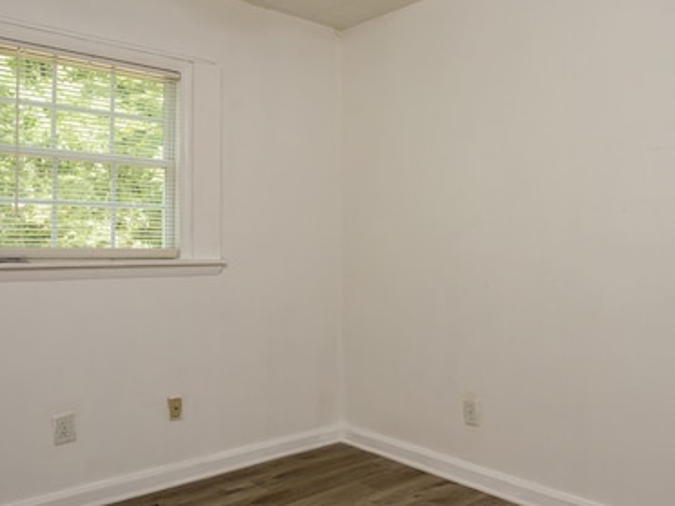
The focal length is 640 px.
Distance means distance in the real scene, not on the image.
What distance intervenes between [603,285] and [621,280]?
0.08 m

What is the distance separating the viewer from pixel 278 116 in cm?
363

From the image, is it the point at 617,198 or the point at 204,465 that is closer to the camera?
the point at 617,198

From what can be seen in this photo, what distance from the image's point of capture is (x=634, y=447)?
248 centimetres

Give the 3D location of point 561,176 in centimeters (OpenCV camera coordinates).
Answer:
(98, -33, 273)

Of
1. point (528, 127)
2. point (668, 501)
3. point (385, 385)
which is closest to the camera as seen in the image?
point (668, 501)

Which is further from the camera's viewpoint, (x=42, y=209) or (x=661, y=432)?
(x=42, y=209)

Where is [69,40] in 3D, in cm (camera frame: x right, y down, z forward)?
(-117, -94, 294)

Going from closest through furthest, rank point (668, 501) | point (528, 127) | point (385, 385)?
point (668, 501)
point (528, 127)
point (385, 385)

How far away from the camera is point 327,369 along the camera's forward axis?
385 cm

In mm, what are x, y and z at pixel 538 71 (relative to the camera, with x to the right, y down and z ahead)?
(907, -820, 2815)

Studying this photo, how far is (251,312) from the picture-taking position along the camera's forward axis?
3.53 meters

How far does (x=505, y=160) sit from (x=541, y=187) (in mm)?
245

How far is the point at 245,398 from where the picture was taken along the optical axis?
3.50 m

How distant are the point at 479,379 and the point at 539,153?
3.69 feet

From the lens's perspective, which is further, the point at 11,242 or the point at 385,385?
the point at 385,385

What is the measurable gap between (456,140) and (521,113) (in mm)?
409

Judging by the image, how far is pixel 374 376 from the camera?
370 cm

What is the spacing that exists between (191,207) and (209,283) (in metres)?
0.40

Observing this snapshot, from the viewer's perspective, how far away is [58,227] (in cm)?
297

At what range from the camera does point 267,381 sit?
3582 mm

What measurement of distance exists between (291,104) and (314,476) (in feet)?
6.62

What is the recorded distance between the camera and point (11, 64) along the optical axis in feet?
9.39
